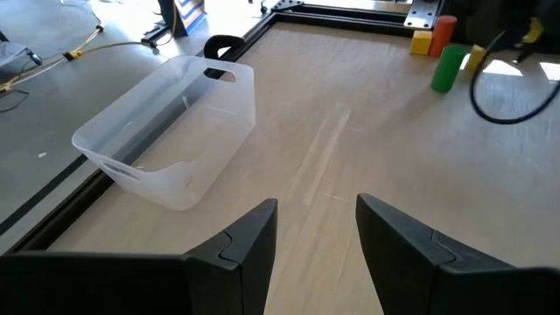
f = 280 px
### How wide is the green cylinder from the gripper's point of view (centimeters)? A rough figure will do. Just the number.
3

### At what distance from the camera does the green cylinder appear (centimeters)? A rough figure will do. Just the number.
40

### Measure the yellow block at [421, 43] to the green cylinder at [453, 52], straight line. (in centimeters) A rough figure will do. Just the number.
11

